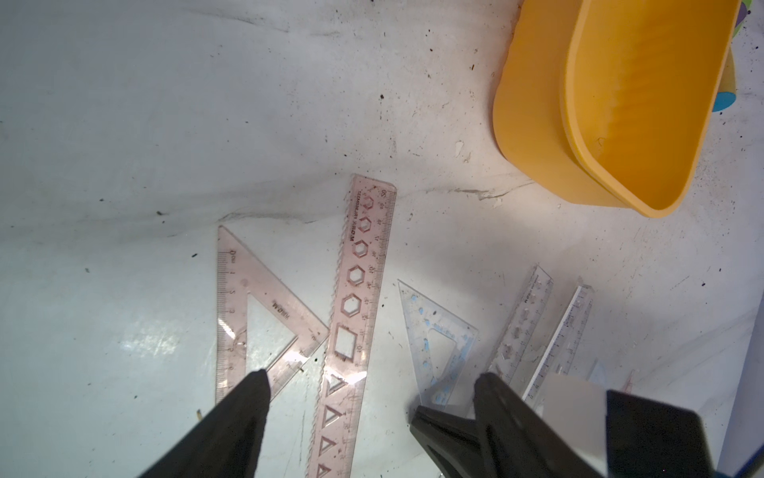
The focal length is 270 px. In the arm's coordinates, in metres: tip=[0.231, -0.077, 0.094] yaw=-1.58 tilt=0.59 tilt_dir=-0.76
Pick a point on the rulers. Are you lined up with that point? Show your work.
Rulers: pixel (358, 290)
Going straight down, the gripper lands at: (324, 316)
Gap right in the image ≈ 0.022 m
Gap up in the image ≈ 0.014 m
Image right, in the arm's axes = (cos(yaw), sin(yaw)) = (cos(-1.58), sin(-1.58)) = (-0.009, -1.000)
Image up, in the arm's axes = (-sin(yaw), cos(yaw)) = (1.000, -0.009)
Move = gap right × image right + gap up × image up = 0.022 × (-0.009, -1.000) + 0.014 × (1.000, -0.009) = (0.014, -0.022) m
New position = tip + move = (0.231, -0.077) + (0.014, -0.022) = (0.245, -0.099) m
Distance to move = √(0.014² + (-0.022)²) = 0.026 m
Lined up (within 0.02 m)? 0.026 ≥ 0.02, so no
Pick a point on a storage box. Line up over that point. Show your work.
Storage box: pixel (529, 124)
Going straight down, the gripper lands at: (324, 316)
Gap right in the image ≈ 0.123 m
Gap up in the image ≈ 0.113 m
Image right, in the arm's axes = (cos(yaw), sin(yaw)) = (cos(-1.58), sin(-1.58)) = (-0.009, -1.000)
Image up, in the arm's axes = (-sin(yaw), cos(yaw)) = (1.000, -0.009)
Move = gap right × image right + gap up × image up = 0.123 × (-0.009, -1.000) + 0.113 × (1.000, -0.009) = (0.112, -0.124) m
New position = tip + move = (0.231, -0.077) + (0.112, -0.124) = (0.343, -0.201) m
Distance to move = √(0.112² + (-0.124)²) = 0.167 m
Lined up before moving (within 0.02 m)? 0.167 ≥ 0.02, so no
